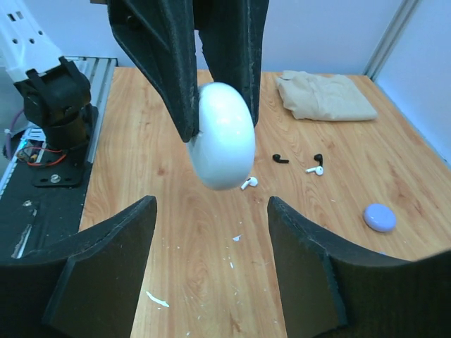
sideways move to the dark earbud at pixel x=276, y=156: Right by 10.7 cm
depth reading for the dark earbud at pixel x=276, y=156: 52.3 cm
